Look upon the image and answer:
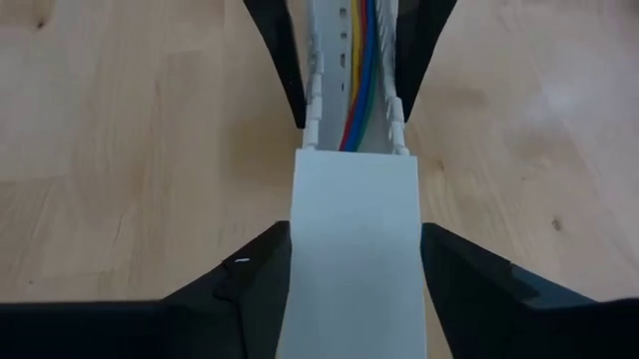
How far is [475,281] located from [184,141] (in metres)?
0.179

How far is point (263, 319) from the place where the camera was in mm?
73

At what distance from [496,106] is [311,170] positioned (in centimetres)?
17.1

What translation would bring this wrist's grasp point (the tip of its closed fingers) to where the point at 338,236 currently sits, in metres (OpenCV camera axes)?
(-0.005, 0.001, 0.003)

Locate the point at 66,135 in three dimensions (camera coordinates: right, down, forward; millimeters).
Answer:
(-157, -28, 194)

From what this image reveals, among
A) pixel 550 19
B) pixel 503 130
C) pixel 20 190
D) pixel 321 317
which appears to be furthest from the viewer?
pixel 550 19

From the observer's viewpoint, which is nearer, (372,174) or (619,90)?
(372,174)

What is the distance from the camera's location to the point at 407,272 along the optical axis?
4.28 inches

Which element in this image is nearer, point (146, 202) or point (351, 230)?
point (351, 230)

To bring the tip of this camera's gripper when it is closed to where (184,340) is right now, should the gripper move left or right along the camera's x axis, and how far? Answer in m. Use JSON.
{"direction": "left", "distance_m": 0.028}

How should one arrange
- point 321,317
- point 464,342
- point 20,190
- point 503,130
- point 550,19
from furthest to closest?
point 550,19 → point 503,130 → point 20,190 → point 321,317 → point 464,342

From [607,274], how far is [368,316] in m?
0.149

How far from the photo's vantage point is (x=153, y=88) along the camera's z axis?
0.214 meters

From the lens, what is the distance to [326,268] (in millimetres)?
109

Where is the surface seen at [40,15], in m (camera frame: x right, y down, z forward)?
(-0.214, -0.126, 0.243)

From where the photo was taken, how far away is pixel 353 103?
145 mm

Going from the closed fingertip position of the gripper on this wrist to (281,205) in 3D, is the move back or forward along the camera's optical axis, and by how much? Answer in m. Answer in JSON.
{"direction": "forward", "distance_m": 0.073}

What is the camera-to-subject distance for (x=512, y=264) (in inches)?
2.86

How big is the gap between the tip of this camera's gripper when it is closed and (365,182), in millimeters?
21

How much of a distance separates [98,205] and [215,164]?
66 millimetres

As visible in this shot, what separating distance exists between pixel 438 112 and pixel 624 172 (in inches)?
4.69

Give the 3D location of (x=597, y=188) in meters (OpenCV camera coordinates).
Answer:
(0.167, 0.005, 0.194)

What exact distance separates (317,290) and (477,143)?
15.8 centimetres

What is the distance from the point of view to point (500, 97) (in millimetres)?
229

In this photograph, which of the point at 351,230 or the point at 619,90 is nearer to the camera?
the point at 351,230

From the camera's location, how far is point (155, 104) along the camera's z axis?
0.208 metres

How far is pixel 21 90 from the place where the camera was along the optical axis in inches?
8.25
